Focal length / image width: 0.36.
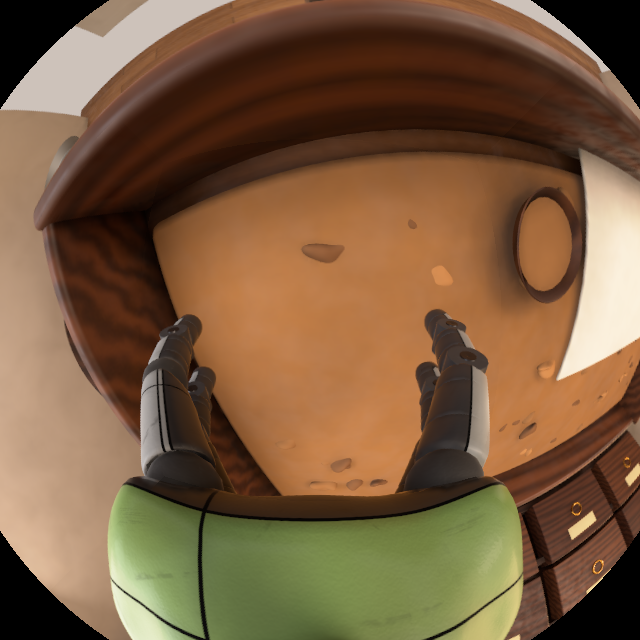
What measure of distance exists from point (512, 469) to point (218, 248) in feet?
2.491

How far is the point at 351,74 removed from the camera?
0.077 m

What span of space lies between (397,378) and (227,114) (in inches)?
11.10

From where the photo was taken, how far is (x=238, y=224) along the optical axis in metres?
0.190

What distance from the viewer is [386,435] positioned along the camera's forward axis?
280 millimetres

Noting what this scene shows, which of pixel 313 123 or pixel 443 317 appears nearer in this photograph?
pixel 443 317

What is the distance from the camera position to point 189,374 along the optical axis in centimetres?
28.4

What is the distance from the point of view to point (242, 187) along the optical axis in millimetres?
180

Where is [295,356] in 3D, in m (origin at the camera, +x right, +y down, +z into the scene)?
(-0.026, 0.038, 0.239)

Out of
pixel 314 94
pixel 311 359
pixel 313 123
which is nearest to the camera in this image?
pixel 314 94

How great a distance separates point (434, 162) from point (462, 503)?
223mm

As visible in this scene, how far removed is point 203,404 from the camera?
4.21 inches

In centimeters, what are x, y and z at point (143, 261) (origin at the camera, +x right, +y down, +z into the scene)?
(-21.8, -7.2, 22.0)

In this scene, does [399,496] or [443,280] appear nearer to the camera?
[399,496]

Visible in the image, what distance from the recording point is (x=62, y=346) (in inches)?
29.34

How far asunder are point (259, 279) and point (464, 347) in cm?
18.0

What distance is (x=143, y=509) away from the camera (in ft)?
0.065

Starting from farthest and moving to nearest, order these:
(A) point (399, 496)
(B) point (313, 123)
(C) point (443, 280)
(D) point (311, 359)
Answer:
(D) point (311, 359) → (C) point (443, 280) → (B) point (313, 123) → (A) point (399, 496)

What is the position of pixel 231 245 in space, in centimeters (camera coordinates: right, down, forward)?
(-8.3, -7.0, 19.8)

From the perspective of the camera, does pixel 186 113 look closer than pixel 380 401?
Yes

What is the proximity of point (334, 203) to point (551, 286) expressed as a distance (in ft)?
0.817

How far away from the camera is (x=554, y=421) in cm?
26.4

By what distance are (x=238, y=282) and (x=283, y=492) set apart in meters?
0.433
